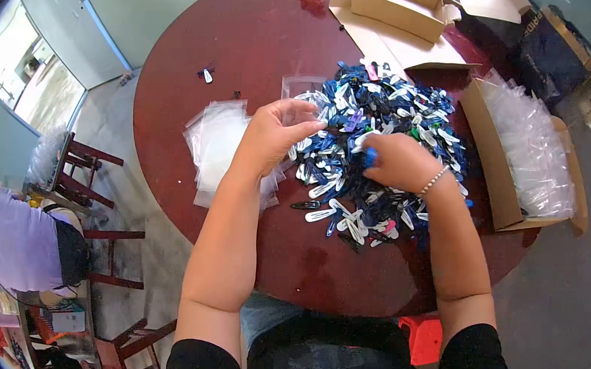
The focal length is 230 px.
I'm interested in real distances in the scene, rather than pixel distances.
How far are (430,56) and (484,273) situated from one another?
548mm

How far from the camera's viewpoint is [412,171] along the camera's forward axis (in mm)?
267

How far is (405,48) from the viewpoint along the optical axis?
19.42 inches

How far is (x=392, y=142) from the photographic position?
0.284m

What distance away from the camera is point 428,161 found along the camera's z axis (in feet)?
0.867

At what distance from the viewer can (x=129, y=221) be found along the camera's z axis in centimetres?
120.5

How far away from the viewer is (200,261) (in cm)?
26.4

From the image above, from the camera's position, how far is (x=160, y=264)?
1.087 metres

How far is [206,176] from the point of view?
1.204 feet

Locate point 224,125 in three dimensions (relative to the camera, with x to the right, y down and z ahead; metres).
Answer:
(-0.133, -0.108, 0.405)

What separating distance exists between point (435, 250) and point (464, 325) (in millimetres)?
120

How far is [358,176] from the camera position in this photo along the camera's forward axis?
36.3 centimetres

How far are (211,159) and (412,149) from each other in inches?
12.40

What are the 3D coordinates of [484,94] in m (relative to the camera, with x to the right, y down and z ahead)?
(0.377, -0.186, 0.324)

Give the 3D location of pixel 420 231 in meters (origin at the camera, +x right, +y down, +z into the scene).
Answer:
(0.204, 0.077, 0.333)

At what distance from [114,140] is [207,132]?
1788 millimetres
